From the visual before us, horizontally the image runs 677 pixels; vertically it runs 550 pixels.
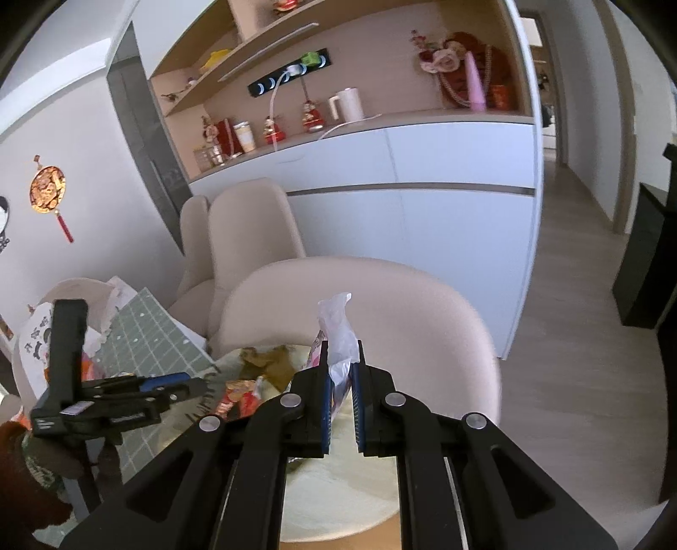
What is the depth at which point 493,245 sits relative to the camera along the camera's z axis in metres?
0.70

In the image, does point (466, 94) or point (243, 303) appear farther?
point (466, 94)

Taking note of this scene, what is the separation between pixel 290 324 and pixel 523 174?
0.67 m

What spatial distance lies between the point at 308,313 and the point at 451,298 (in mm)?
158

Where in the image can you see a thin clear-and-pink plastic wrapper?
[338,334]

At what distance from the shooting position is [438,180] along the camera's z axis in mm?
669

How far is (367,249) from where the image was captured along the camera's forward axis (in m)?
0.98

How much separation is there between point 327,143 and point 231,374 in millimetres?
733

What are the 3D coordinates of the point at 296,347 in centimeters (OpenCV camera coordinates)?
(-5.0, 7.4, 30.0)

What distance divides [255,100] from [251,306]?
125.3cm

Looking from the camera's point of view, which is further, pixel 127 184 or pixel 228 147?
pixel 127 184

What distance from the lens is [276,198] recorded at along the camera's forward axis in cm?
83.1

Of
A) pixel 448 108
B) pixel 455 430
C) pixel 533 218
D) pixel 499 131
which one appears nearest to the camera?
pixel 455 430

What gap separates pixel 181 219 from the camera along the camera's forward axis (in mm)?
1194

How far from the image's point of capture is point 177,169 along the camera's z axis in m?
1.31

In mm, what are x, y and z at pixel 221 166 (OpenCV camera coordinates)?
(-627, -630, 1190)

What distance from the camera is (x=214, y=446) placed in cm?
5.5

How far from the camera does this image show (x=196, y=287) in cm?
133.5
